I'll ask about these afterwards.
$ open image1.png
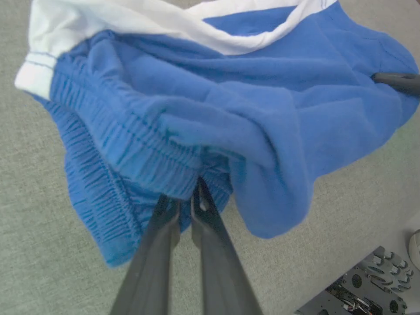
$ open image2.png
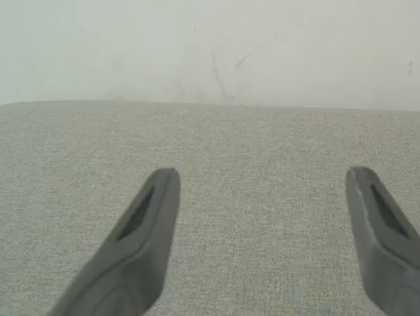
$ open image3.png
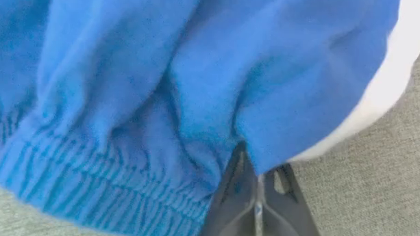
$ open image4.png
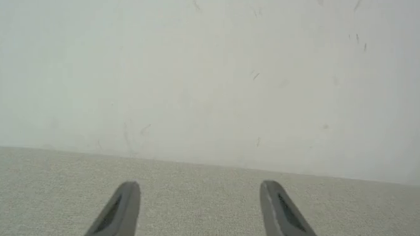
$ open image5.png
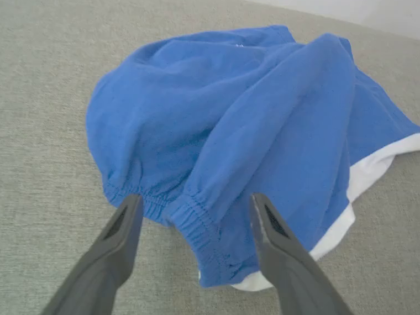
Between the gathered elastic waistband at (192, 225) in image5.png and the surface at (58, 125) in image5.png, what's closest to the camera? The gathered elastic waistband at (192, 225) in image5.png.
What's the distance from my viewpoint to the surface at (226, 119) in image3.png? Approx. 103 mm.
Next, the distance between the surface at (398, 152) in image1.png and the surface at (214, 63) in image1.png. Approx. 234 mm.
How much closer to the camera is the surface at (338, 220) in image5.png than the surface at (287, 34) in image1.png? 33 mm.
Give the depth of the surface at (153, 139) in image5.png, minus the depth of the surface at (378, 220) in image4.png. -199 mm.
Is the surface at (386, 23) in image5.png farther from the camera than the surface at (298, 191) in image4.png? Yes.
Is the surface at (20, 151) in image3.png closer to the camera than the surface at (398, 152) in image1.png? Yes.
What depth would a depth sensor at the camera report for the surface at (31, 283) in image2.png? Approx. 287 mm.
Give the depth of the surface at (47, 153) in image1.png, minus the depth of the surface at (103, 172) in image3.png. 23 mm.
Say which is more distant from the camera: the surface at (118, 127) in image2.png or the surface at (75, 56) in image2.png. The surface at (75, 56) in image2.png.
